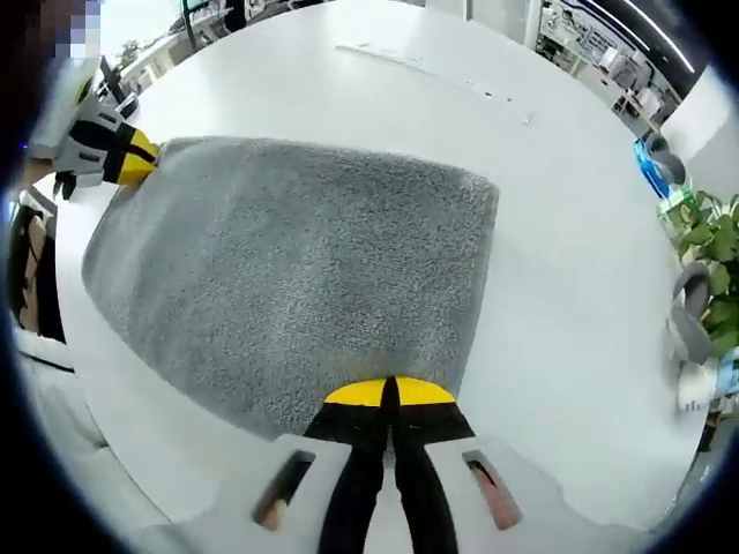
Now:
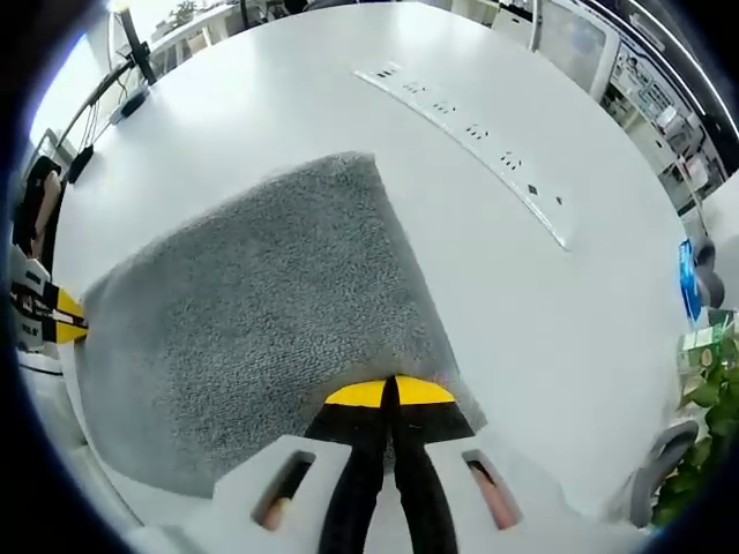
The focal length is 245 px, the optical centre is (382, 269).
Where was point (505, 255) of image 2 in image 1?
[484, 122]
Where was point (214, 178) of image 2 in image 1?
[258, 109]
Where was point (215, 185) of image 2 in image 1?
[262, 112]
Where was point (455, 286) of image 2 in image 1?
[460, 135]
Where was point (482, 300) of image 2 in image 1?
[480, 141]
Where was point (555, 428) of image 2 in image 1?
[577, 230]
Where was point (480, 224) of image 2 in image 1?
[462, 108]
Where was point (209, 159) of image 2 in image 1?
[247, 103]
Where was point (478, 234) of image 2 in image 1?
[463, 113]
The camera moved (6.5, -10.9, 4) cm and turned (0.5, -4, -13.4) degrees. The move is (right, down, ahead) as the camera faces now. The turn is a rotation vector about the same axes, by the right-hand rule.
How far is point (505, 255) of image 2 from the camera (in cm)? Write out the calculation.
Same point in image 1: (484, 122)
Lens distortion: too large to triangulate
Depth: about 15.3 cm
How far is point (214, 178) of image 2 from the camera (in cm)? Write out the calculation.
Same point in image 1: (258, 109)
Lens distortion: too large to triangulate
Depth: about 15.4 cm
